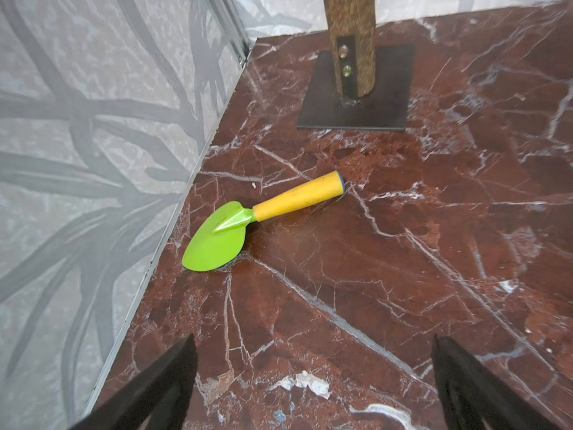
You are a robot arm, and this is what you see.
wrist-cam end effector alignment to the dark plate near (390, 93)	10.0 cm right; 7.7 cm up
the green trowel left/right of gripper	left
end effector approach offset of the dark plate	28.3 cm
